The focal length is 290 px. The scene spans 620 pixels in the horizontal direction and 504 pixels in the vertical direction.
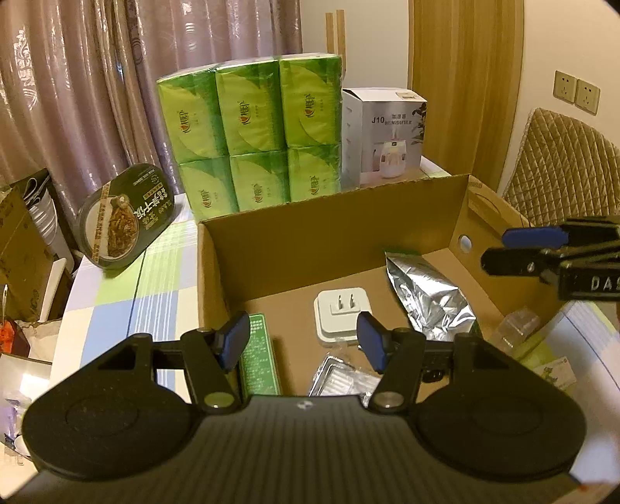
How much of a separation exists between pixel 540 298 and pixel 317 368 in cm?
26.3

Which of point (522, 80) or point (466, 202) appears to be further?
point (522, 80)

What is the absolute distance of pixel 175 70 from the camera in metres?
1.026

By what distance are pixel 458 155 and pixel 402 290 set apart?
691 mm

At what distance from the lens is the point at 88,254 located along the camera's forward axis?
0.342 metres

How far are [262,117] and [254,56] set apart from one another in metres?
1.086

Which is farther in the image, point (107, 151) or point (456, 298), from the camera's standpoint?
point (107, 151)

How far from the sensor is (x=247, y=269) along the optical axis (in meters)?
0.314

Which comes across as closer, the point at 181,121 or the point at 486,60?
the point at 181,121

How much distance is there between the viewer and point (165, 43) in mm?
918

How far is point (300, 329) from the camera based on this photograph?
31.9cm

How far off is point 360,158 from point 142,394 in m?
0.502

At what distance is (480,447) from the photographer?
3.9 cm

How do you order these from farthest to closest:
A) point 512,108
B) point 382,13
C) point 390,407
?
point 512,108 > point 382,13 > point 390,407

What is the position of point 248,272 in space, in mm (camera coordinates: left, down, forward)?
(63, 27, 317)

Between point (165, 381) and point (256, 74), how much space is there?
379 millimetres

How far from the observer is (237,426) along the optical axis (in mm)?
52

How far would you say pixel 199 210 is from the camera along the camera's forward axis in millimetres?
441

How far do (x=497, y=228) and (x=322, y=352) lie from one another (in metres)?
0.253

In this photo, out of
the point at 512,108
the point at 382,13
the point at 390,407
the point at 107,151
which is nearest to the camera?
the point at 390,407

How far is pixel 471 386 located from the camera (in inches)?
2.31

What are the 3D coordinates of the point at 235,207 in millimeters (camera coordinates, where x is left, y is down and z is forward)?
(110, -64, 444)

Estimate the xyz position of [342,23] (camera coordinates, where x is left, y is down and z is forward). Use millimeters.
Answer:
(-125, -754, 749)
